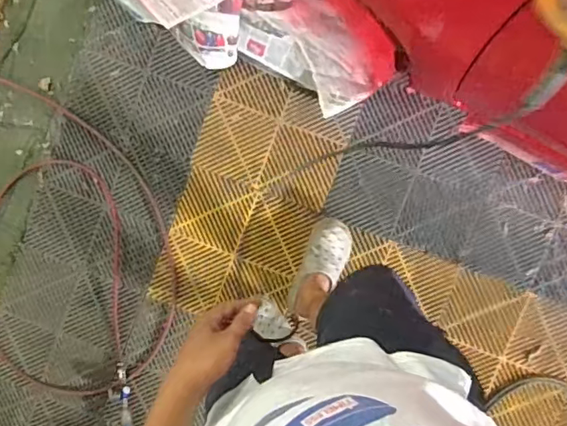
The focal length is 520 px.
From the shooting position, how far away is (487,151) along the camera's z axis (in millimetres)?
1517

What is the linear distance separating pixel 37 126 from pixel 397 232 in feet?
3.514

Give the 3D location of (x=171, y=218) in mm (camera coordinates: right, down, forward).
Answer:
(-324, 19, 1469)

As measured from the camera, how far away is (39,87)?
1.492 metres

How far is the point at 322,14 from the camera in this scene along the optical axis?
1076 mm

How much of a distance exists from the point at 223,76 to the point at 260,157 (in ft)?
0.787

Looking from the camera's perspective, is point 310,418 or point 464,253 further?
point 464,253

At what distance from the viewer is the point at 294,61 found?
134.8 centimetres

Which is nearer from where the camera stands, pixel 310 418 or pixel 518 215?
pixel 310 418

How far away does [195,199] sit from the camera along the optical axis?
4.868ft

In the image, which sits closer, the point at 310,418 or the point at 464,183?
the point at 310,418

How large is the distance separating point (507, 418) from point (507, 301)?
329 millimetres

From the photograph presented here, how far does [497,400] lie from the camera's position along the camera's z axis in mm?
1503

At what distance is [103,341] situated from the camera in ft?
4.610

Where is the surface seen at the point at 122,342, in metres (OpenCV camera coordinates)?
(-0.456, 0.367, 1.402)

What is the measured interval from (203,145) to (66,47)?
0.491m

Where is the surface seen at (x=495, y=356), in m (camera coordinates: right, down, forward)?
(0.580, 0.407, 1.510)

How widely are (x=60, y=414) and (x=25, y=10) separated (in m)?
1.174

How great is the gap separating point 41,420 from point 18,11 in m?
1.191

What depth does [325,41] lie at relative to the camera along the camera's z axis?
3.802 feet

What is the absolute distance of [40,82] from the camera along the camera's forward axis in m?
1.496
